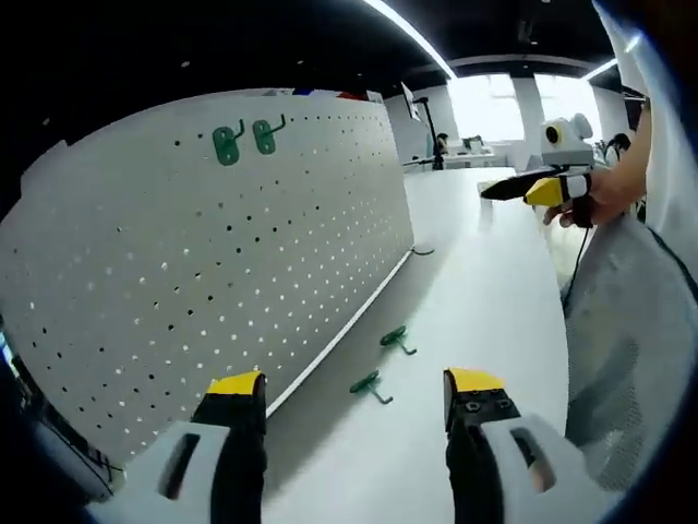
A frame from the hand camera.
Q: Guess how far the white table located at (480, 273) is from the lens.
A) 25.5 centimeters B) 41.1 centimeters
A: B) 41.1 centimeters
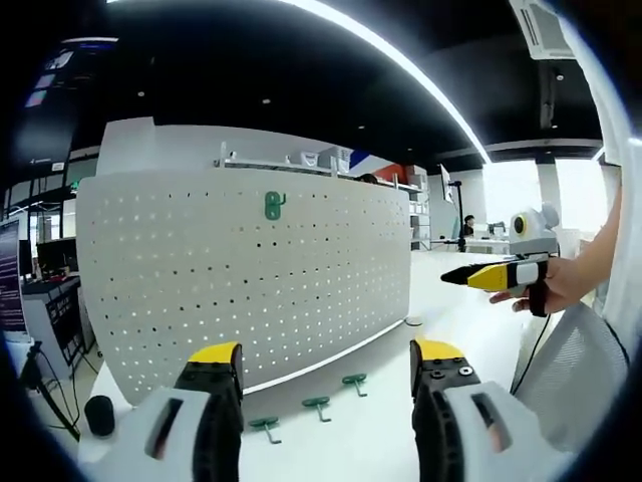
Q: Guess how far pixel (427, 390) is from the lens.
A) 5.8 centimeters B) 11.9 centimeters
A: A) 5.8 centimeters
